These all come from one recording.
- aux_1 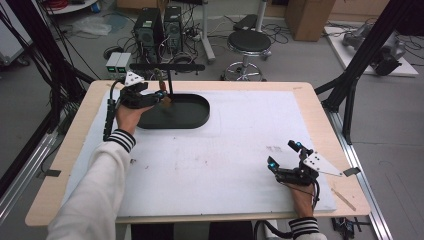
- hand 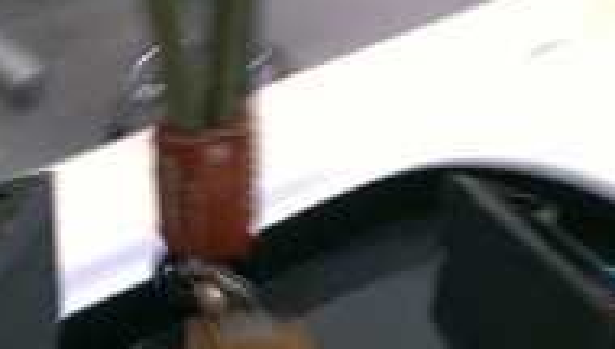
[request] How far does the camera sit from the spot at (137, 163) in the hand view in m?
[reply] 0.351 m.
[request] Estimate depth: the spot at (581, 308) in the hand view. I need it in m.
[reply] 0.081 m.
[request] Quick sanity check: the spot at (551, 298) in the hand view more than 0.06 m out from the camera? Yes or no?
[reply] Yes.
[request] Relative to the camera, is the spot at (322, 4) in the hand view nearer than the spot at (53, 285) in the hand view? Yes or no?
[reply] No.
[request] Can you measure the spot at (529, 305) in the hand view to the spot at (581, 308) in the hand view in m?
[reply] 0.010 m.
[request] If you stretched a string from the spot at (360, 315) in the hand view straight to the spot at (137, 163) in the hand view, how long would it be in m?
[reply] 0.148 m.
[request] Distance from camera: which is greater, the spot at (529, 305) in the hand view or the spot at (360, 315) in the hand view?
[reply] The spot at (360, 315) in the hand view.
